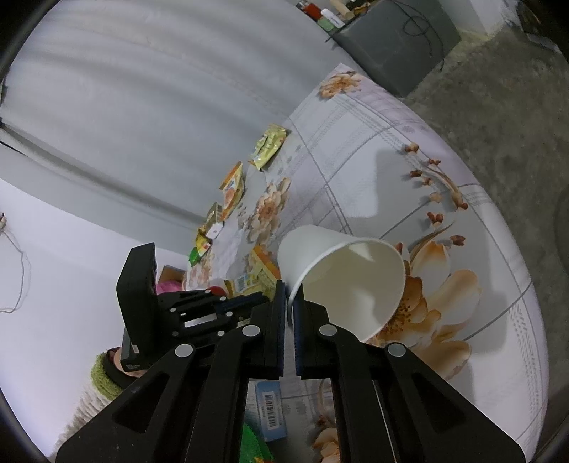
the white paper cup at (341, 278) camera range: 6 in
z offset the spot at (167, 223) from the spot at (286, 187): 37 in
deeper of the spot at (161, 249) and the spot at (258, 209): The spot at (161, 249)
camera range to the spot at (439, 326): 4 in
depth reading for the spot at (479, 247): 4 in
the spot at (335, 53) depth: 27 in
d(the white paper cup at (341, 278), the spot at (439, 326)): 3 in
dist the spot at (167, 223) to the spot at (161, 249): 7 in
